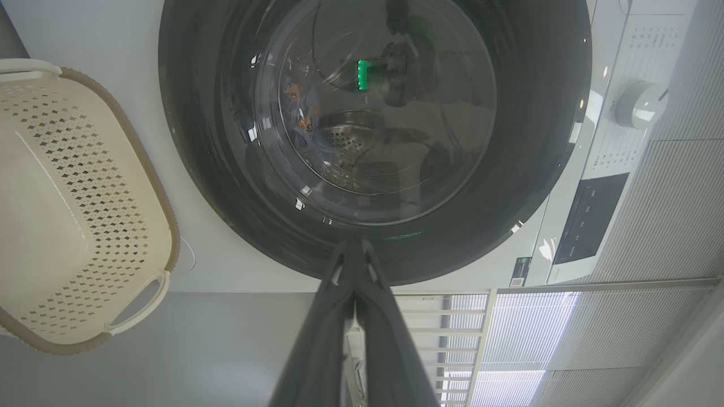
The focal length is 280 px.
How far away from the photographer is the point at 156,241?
0.410 meters

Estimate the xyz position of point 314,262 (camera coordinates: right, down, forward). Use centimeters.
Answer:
(-7.0, 9.3, 39.6)

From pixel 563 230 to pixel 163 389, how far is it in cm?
77.3

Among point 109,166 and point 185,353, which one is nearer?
point 109,166

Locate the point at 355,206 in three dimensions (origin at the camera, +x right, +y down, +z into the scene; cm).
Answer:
(-1.1, 1.2, 41.3)

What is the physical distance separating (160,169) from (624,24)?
0.588m

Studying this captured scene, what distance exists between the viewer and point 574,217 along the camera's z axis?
0.376 m

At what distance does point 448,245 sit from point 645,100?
0.277 metres

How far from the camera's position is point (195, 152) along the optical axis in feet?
1.071

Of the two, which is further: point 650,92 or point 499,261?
point 499,261

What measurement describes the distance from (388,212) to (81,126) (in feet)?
1.394

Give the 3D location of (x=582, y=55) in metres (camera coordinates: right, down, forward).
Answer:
(0.206, -0.135, 0.247)

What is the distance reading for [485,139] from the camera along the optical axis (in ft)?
1.118

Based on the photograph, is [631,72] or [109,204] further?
[109,204]

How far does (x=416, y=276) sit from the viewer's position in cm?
39.6

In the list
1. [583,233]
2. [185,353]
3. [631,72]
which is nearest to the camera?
[631,72]

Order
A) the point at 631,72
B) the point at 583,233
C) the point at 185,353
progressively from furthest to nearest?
the point at 185,353 > the point at 583,233 > the point at 631,72

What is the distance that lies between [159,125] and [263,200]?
0.171 meters

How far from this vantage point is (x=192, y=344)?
61.1cm

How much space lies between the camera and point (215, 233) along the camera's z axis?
1.432ft

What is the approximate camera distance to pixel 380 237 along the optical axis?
1.295 ft

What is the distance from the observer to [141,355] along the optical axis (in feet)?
1.567

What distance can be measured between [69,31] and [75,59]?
1.26 inches
